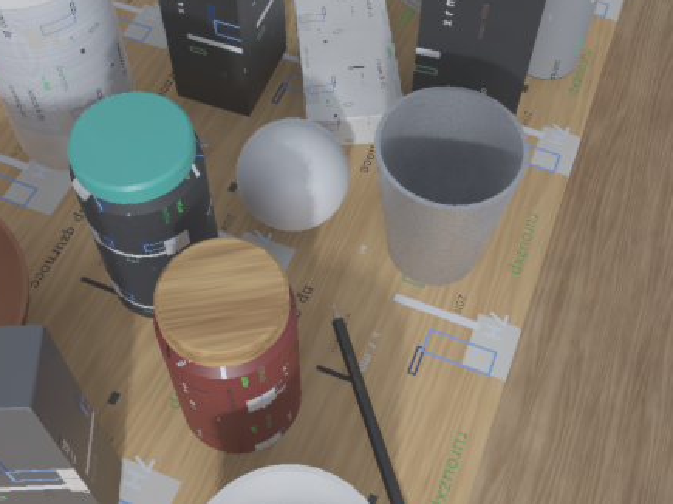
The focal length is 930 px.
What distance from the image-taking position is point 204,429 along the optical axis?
0.51 m

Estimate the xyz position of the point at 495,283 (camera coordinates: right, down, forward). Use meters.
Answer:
(0.103, 0.020, 0.600)

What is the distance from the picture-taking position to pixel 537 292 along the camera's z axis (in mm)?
1317

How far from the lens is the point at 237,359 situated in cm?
43.6

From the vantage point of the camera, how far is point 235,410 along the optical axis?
0.48m

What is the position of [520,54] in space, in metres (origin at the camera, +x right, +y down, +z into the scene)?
(0.116, -0.124, 0.572)

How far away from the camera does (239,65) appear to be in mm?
621

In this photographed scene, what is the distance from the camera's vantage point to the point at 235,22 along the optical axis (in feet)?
1.92

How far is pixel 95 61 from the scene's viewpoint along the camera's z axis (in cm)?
57.0

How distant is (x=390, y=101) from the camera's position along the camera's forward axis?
2.091 ft

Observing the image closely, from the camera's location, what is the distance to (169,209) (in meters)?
0.48

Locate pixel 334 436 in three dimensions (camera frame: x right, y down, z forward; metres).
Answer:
(-0.001, 0.106, 0.549)
